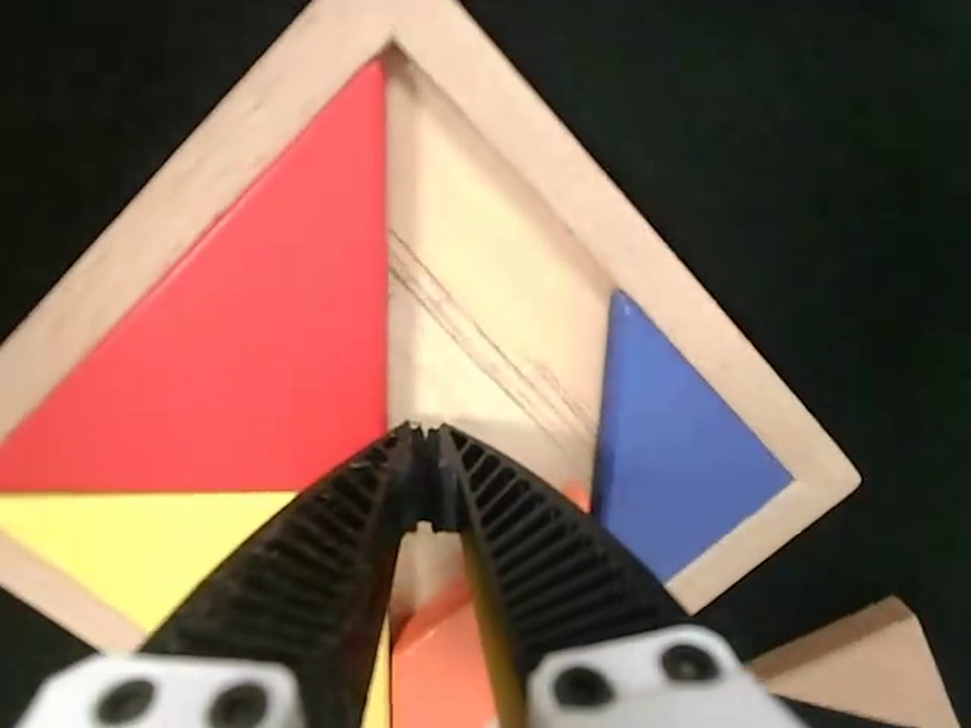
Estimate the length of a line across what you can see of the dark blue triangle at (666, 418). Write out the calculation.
True size: about 2.8 cm
Opposite edges: (595, 484), (707, 382)
Apparent size = sqrt((707 - 595)^2 + (484 - 382)^2) = 151 px
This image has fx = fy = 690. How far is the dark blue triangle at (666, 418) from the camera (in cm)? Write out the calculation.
Distance from the camera = focal length * true size / apparent size = 690 * 2.8 / 151 = 12.8 cm
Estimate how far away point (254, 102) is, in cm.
10.6
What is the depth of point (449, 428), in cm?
12.5
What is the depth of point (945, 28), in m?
0.11
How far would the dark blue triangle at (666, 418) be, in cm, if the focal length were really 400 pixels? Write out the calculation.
Distance from the camera = focal length * true size / apparent size = 400 * 2.8 / 151 = 7.4 cm
